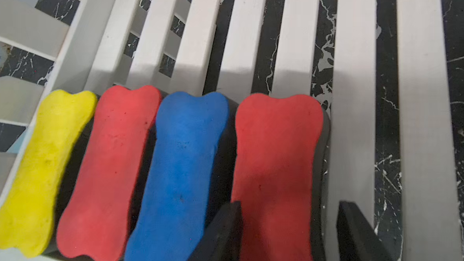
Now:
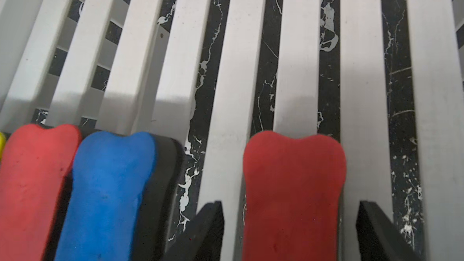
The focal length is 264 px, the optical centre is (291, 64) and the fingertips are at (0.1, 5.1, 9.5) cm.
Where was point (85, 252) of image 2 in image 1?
[169, 193]
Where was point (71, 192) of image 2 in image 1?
[154, 142]
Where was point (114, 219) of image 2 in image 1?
[193, 166]
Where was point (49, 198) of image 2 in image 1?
[136, 147]
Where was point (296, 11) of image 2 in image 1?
out of view
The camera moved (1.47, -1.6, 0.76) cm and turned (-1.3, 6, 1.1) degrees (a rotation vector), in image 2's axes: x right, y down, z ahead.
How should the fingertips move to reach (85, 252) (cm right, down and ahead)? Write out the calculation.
Match in image 1: (169, 193)
Lens distortion: small
Without the rotation = (169, 193) rotated by (1.3, -6, -1.1) degrees = (138, 195)
Parallax in y = 195 - 252 = -57 px
Pixels from centre = 195 - 64 = 131 px
Depth = (focal length * move down - pixels from centre * move ahead) / parallax = (264 * (-1.6) - 131 * 0.76) / (-57) = (-422.4 - 99.56) / (-57) = -521.96 / (-57) = 9.2 cm
Right of the camera ≈ -7.1 cm
Down from the camera ≈ 6.1 cm
Offset = (right, down, depth) - fingertips = (-7.1, 6.1, 9.2) - (0.1, 5.1, 9.5) = (-7.2, 1.0, -0.3) cm
Between the fingers? no
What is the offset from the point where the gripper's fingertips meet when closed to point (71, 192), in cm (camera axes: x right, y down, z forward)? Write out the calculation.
Match in image 1: (154, 142)
Lens distortion: small
Without the rotation = (154, 142) rotated by (1.3, -6, -1.1) degrees = (119, 143)
Parallax in y = 143 - 192 = -49 px
Pixels from centre = 143 - 64 = 79 px
Depth = (focal length * move down - pixels from centre * move ahead) / parallax = (264 * (-1.6) - 79 * 0.76) / (-49) = (-422.4 - 60.04) / (-49) = -482.44 / (-49) = 9.8 cm
Right of the camera ≈ -8.2 cm
Down from the camera ≈ 4.4 cm
Offset = (right, down, depth) - fingertips = (-8.2, 4.4, 9.8) - (0.1, 5.1, 9.5) = (-8.3, -0.7, 0.3) cm
Between the fingers? no
